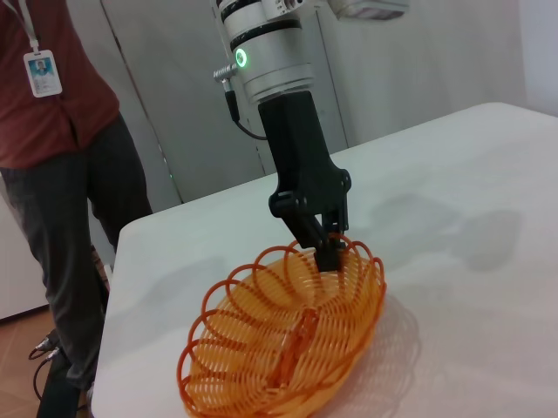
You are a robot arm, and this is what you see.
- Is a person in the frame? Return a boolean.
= True
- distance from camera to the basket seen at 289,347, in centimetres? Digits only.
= 38.0
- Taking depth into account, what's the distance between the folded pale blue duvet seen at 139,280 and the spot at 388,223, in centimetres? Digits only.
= Not in the image
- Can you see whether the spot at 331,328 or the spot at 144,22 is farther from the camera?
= spot at 144,22
